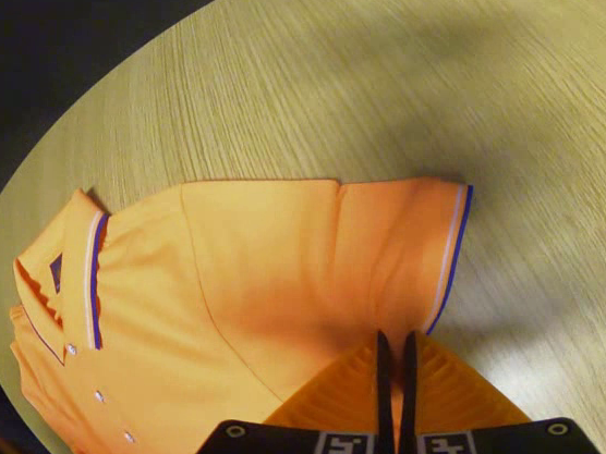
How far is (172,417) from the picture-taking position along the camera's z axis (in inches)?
6.88

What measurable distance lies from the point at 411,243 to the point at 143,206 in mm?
163

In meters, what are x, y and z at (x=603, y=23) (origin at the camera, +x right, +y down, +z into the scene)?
(0.175, -0.142, 0.117)

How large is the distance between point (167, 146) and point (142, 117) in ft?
0.161

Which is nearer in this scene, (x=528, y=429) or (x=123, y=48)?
(x=528, y=429)

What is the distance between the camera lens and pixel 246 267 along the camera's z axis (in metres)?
0.177

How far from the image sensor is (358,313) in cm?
15.2

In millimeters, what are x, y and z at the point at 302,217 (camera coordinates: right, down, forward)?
(0, -5, 168)

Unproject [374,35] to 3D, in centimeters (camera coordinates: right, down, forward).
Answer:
(3.5, -12.3, 16.8)

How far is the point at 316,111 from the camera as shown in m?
0.171

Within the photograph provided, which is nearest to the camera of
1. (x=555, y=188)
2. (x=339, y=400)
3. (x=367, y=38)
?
(x=339, y=400)

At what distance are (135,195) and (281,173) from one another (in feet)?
0.358

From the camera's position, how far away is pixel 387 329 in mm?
145

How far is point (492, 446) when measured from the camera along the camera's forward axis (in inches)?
2.29

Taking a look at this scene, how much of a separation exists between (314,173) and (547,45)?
15.3 centimetres

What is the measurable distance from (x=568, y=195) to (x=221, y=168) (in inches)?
6.89

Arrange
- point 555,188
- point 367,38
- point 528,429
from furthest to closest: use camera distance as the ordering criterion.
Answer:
1. point 367,38
2. point 555,188
3. point 528,429

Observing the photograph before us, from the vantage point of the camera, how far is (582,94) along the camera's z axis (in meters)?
0.121

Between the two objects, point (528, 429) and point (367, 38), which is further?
point (367, 38)

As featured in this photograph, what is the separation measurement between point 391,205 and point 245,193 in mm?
76

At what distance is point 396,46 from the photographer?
0.162m

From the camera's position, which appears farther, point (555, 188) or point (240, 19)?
point (240, 19)

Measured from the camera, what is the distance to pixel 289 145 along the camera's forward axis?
0.173 metres
